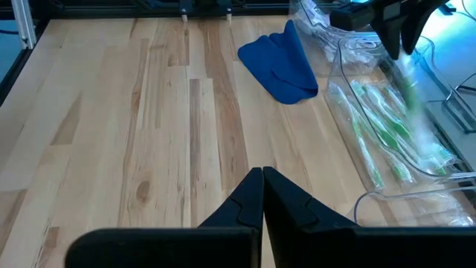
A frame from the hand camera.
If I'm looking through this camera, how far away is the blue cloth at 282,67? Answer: 49.5 centimeters
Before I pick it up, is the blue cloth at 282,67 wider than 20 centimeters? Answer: no
